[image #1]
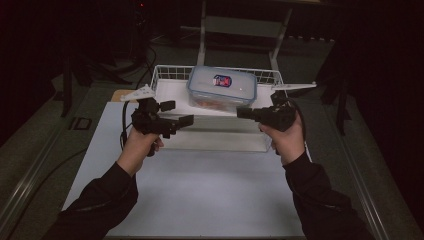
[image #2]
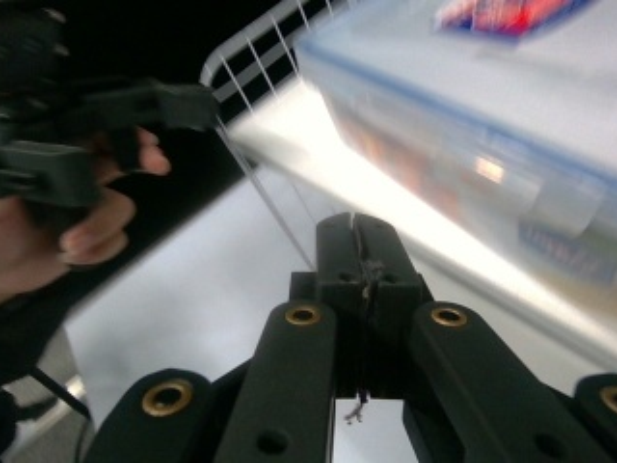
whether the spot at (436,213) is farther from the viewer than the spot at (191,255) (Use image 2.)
No

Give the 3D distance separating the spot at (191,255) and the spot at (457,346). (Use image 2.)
About 0.539 meters

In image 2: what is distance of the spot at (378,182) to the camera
About 0.224 meters

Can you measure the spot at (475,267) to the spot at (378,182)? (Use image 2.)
About 0.074 meters

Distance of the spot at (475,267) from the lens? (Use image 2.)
About 0.171 meters

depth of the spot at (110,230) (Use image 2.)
About 0.261 meters

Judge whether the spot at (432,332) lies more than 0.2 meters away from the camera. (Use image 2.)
No

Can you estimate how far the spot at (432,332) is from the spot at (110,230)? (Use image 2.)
About 0.241 meters

